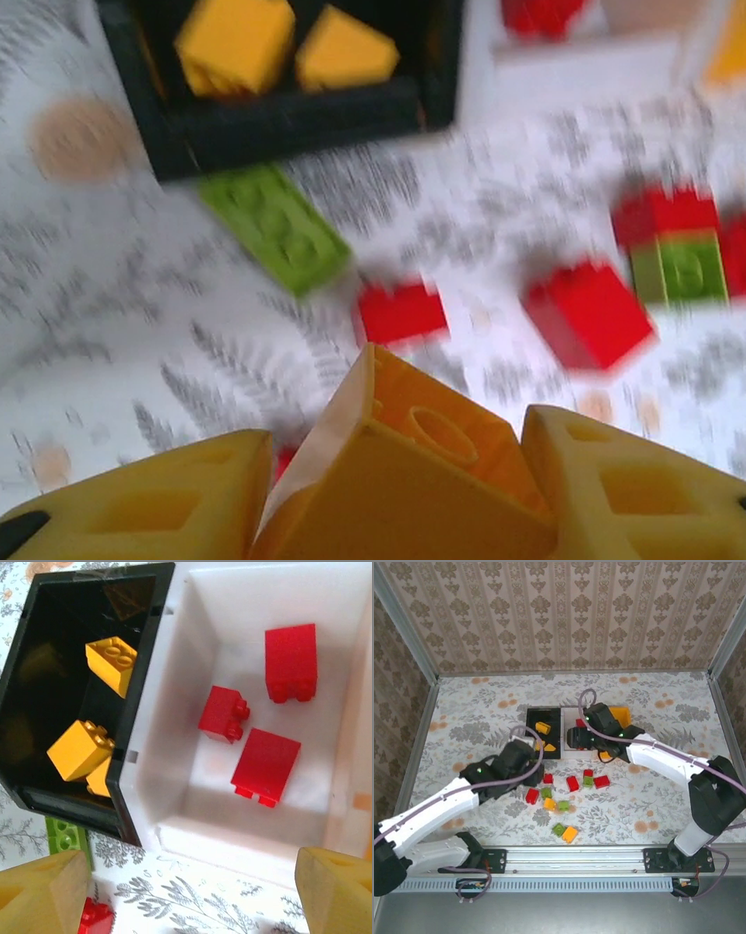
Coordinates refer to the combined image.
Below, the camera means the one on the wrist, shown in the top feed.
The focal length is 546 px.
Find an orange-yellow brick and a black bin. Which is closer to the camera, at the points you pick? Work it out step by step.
Orange-yellow brick: pixel (409, 447), depth ≈ 6.4 cm
Black bin: pixel (303, 126), depth ≈ 20.7 cm
Compare the depths: 6.4 < 20.7
Closer: orange-yellow brick
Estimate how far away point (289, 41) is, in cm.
23.5
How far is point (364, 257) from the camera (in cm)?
24.0
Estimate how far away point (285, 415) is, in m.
0.22
